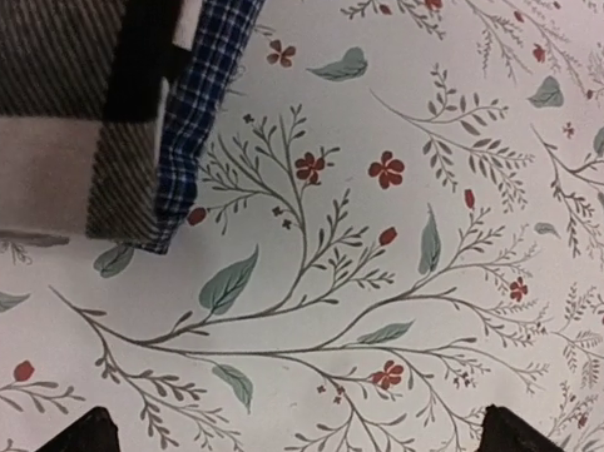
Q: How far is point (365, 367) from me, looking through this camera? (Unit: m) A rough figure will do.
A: 0.19 meters
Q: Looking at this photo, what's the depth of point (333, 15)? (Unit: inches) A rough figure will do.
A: 7 inches
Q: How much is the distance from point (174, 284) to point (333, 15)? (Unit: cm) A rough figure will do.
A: 13 centimeters
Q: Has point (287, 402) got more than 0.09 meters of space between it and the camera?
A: Yes
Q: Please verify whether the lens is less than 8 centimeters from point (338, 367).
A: No
